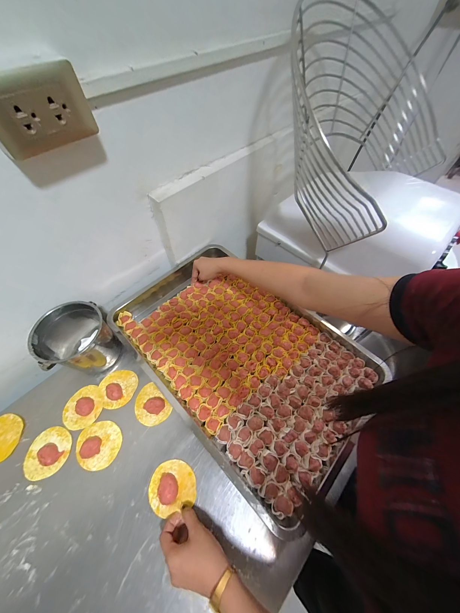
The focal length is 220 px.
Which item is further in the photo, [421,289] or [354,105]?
[354,105]

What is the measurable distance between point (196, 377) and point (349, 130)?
768 millimetres

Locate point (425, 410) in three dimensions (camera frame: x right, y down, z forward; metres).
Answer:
(0.164, 0.087, 0.183)

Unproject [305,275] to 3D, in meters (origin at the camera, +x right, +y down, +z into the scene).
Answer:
(0.131, -0.054, 0.378)

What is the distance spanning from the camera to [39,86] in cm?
25.5

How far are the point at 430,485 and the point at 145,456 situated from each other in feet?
1.444

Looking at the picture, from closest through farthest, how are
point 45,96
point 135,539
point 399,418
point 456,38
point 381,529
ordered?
point 381,529 < point 399,418 < point 45,96 < point 135,539 < point 456,38

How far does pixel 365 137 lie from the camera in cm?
64.8

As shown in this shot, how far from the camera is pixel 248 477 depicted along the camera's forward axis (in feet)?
1.267

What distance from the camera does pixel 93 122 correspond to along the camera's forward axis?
1.024 ft

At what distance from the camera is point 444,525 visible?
145 mm

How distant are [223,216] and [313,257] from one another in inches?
11.35

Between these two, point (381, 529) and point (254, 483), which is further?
point (254, 483)

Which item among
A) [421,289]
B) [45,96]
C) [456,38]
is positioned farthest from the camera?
[456,38]

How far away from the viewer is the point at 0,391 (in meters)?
0.469

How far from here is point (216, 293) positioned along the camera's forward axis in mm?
596

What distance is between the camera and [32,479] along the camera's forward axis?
40.2cm

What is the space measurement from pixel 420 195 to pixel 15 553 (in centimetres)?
112.3

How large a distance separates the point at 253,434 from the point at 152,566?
24.3 cm

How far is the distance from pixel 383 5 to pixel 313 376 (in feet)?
2.821

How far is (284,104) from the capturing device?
55.5cm

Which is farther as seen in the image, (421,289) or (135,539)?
(135,539)

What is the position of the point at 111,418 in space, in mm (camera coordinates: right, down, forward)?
(-250, 237, 459)
